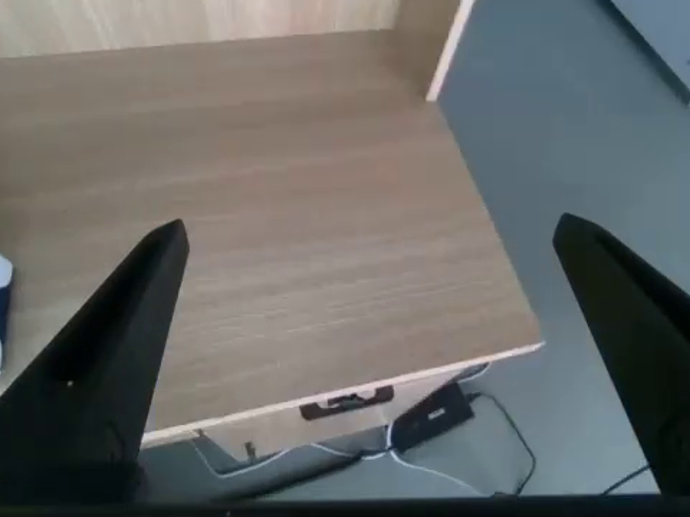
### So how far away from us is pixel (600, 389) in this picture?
130.3 cm.

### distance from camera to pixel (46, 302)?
43.1 cm.

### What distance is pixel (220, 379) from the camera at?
42.5 cm.

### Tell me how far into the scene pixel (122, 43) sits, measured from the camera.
58.6 cm.

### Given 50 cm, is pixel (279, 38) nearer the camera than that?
No.

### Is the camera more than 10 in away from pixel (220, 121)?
Yes.

